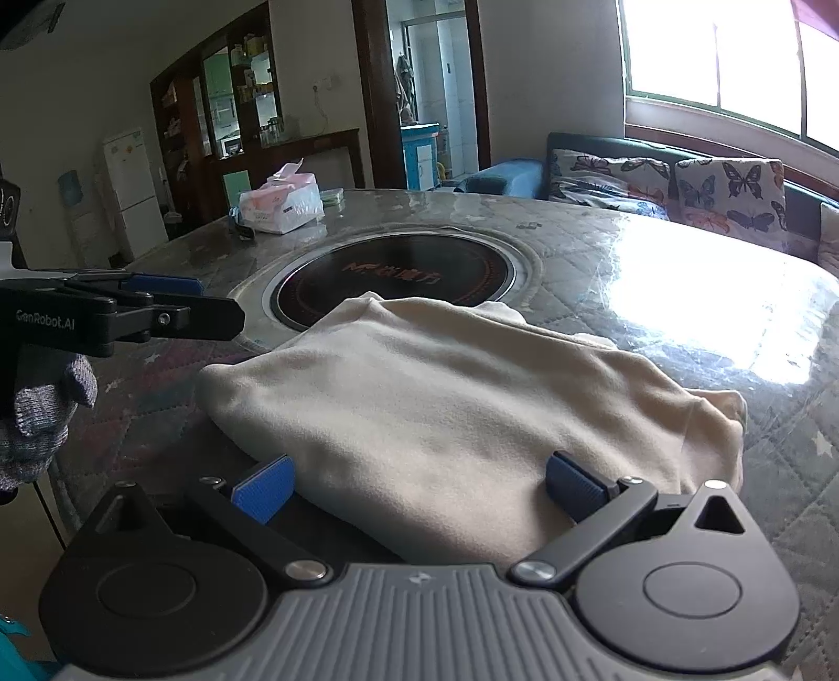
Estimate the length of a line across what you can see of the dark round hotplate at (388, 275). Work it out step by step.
True span ≈ 24.2 cm
Endpoints: (273, 291), (508, 259)
Apparent span = sqrt((508 - 273)^2 + (291 - 259)^2) = 237 px
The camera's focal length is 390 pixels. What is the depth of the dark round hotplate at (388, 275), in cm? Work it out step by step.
Depth = focal length * true span / apparent span = 390 * 24.2 / 237 = 39.8 cm
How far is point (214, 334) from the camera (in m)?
0.166
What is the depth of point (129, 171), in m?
2.810
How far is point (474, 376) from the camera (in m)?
0.206
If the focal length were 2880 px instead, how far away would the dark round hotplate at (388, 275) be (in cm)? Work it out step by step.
Depth = focal length * true span / apparent span = 2880 * 24.2 / 237 = 294.1 cm
